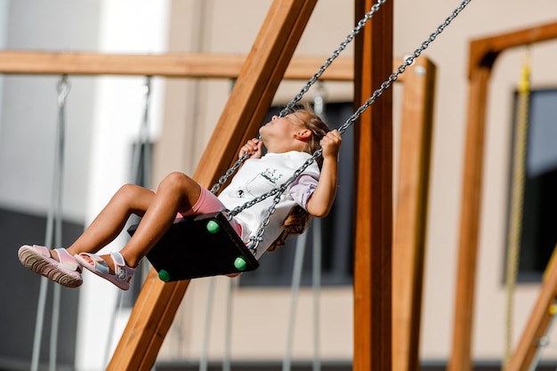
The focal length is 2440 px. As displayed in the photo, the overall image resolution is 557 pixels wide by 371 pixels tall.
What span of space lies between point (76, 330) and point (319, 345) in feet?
18.5

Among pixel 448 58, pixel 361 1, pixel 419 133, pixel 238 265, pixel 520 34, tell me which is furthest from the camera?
pixel 448 58

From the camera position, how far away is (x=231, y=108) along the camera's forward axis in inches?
269

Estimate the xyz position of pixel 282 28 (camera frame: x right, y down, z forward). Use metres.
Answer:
(0.01, -0.44, 6.86)

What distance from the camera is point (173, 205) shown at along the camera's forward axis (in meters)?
5.77

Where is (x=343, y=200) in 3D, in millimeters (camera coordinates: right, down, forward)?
(441, 103, 16641)

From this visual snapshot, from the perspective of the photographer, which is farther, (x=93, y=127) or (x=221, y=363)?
(x=93, y=127)

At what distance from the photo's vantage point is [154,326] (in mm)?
6547

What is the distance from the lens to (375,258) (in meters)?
6.82

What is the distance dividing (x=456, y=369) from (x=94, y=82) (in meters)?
12.3

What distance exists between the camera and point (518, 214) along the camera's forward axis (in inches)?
420

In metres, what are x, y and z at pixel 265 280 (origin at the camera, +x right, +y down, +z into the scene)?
(-0.09, 0.67, 17.16)

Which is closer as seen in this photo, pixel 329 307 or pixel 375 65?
pixel 375 65

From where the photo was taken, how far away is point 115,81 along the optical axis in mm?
21359

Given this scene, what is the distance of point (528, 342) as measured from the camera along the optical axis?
961cm

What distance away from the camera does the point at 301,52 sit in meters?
16.9

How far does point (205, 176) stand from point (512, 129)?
8.54 meters

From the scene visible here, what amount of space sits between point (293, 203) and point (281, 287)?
10.8 metres

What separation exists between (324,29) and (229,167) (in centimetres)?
1001

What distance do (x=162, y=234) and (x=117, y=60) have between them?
2.84m

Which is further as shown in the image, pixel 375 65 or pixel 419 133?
pixel 419 133

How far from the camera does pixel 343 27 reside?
16.6 m

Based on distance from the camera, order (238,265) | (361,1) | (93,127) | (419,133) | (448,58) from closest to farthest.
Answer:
(238,265) < (361,1) < (419,133) < (448,58) < (93,127)
